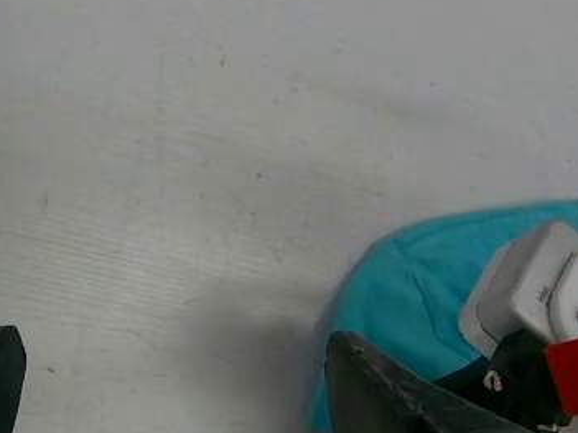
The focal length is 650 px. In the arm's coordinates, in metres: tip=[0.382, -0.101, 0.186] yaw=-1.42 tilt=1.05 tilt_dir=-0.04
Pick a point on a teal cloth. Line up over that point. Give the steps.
Teal cloth: at (405, 297)
Where the gripper would land: (72, 350)
Offset right in the picture ≈ 0.178 m
Offset up in the picture ≈ 0.030 m
Picture right, in the arm's axes = (cos(yaw), sin(yaw)) = (cos(-1.42), sin(-1.42)) = (0.150, -0.989)
Picture up, in the arm's axes = (-sin(yaw), cos(yaw)) = (0.989, 0.150)
Move = offset right × picture right + offset up × picture up = 0.178 × (0.150, -0.989) + 0.030 × (0.989, 0.150) = (0.056, -0.172) m
Target = tip + move = (0.382, -0.101) + (0.056, -0.172) = (0.438, -0.273) m
Length of the move = √(0.056² + (-0.172)²) = 0.181 m
Lined up before the move (within 0.02 m)? 0.181 ≥ 0.02, so no
